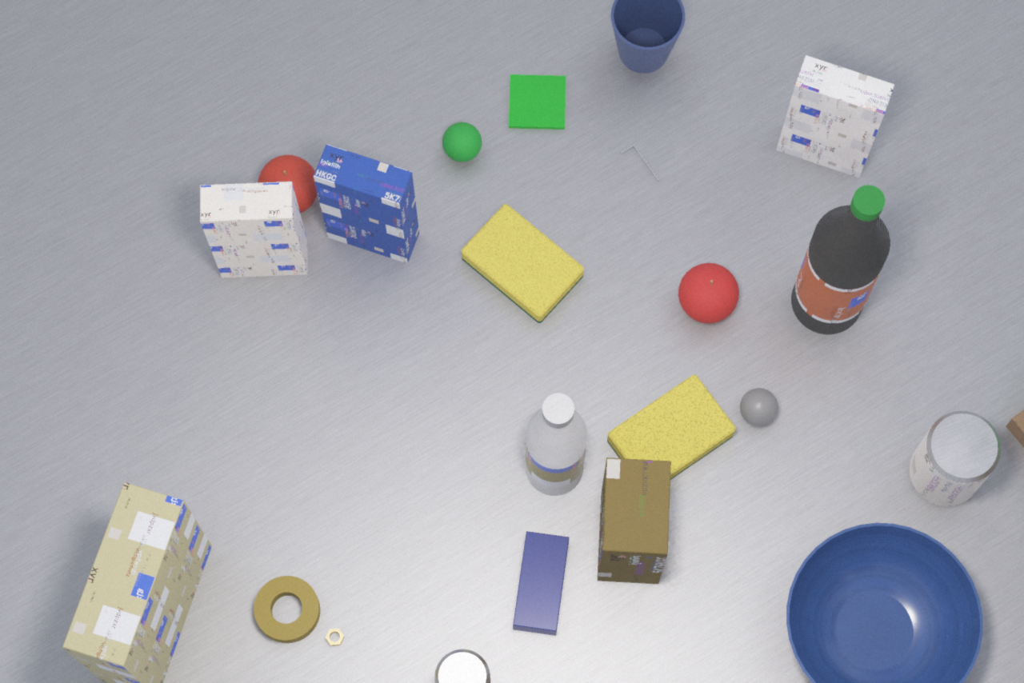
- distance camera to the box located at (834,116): 2.32 m
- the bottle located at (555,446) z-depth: 2.18 m
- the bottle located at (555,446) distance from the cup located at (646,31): 0.55 m
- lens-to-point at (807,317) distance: 2.36 m
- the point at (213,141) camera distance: 2.45 m
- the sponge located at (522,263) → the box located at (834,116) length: 0.36 m
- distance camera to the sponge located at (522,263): 2.39 m
